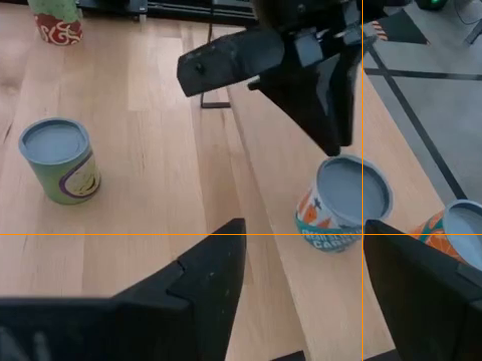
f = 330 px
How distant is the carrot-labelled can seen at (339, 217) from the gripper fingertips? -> About 13.4 cm.
